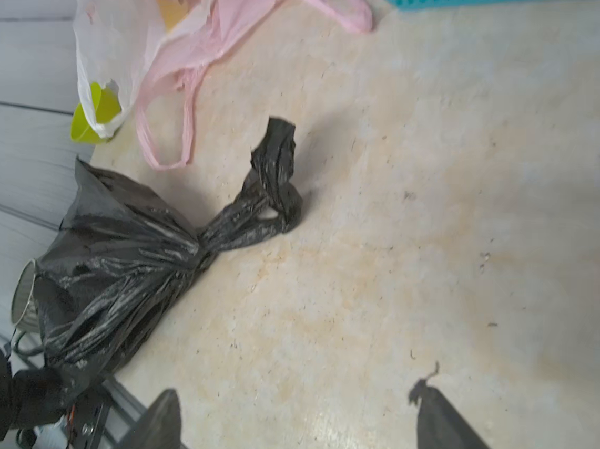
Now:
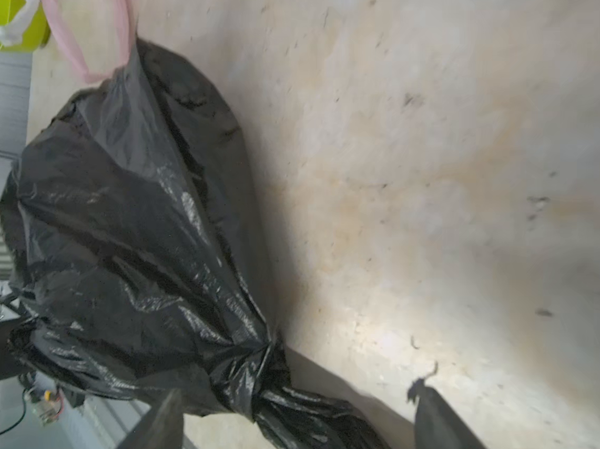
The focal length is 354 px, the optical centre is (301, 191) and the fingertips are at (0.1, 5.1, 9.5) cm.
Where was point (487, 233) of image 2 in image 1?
[456, 277]
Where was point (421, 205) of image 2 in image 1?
[416, 260]
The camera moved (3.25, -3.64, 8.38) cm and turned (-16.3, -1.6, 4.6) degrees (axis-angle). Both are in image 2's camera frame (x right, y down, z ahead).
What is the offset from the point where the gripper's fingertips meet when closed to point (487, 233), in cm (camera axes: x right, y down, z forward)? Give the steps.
Match in image 1: (456, 277)
Lens distortion: small, but non-square pixels can throw off triangulation
Estimated depth ~ 13.5 cm
Right of the camera = (x - centre x) * depth / focal length = (487 - 301) * 13.5 / 354 = 7.1 cm
Down from the camera = (y - centre y) * depth / focal length = (233 - 191) * 13.5 / 354 = 1.6 cm
From the fingertips = (right, down, depth) - fingertips = (7.1, 1.6, 13.5) - (0.1, 5.1, 9.5) = (7.0, -3.5, 4.0) cm
Would closing now pinch that exact spot? no
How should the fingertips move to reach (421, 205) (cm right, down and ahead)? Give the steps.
Match in image 1: (416, 260)
Lens distortion: small, but non-square pixels can throw off triangulation
Estimated depth ~ 15.1 cm
Right of the camera = (x - centre x) * depth / focal length = (421 - 301) * 15.1 / 354 = 5.1 cm
Down from the camera = (y - centre y) * depth / focal length = (205 - 191) * 15.1 / 354 = 0.6 cm
From the fingertips = (right, down, depth) - fingertips = (5.1, 0.6, 15.1) - (0.1, 5.1, 9.5) = (5.0, -4.5, 5.6) cm
Would closing now pinch that exact spot? no
